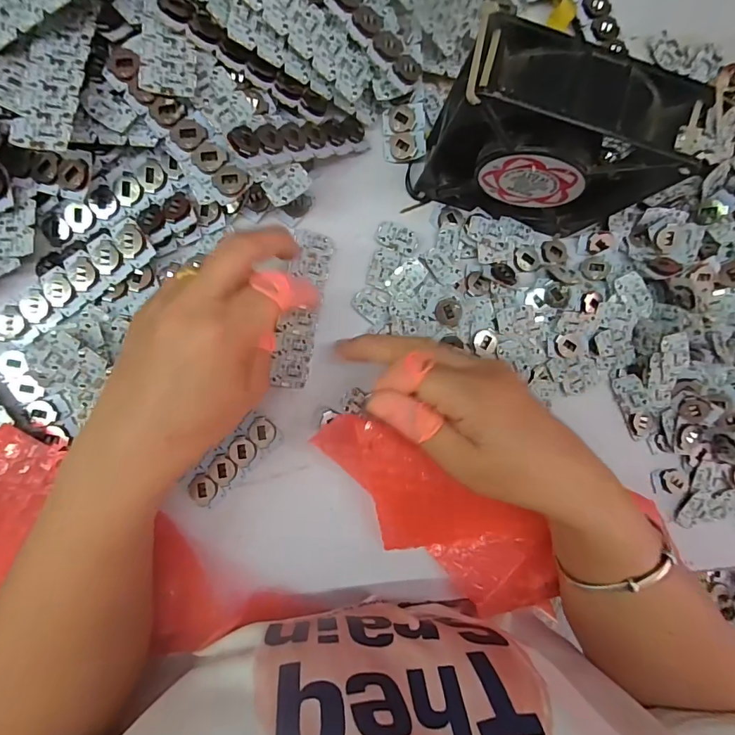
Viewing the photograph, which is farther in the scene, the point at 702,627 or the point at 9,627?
the point at 702,627

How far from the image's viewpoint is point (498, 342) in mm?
296

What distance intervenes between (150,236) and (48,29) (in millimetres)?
123

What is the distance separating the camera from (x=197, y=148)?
0.247m

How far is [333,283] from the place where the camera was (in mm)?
300

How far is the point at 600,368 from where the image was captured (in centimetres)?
31.2

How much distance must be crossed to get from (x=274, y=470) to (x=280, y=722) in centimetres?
14.1

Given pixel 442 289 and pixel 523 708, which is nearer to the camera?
pixel 523 708

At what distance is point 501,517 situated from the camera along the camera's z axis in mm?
301

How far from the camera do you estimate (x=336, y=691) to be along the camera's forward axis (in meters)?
0.187

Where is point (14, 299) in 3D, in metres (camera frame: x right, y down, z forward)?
(-0.223, -0.043, 0.259)

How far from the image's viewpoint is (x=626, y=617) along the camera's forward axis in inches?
10.44

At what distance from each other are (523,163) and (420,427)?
0.513 ft

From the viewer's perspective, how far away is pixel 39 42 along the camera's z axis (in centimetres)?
23.3

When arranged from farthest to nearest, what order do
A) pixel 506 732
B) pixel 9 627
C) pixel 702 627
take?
pixel 702 627 > pixel 9 627 > pixel 506 732

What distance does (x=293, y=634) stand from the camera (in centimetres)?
22.1

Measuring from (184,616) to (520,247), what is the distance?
339mm

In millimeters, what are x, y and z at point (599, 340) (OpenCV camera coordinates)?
(167, -20, 305)

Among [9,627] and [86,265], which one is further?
[86,265]

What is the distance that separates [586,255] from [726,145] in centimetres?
13.0

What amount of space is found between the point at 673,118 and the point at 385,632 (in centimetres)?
30.2

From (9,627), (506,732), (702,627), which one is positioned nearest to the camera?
(506,732)

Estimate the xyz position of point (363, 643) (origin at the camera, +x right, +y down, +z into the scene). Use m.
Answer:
(-0.002, 0.141, 0.216)
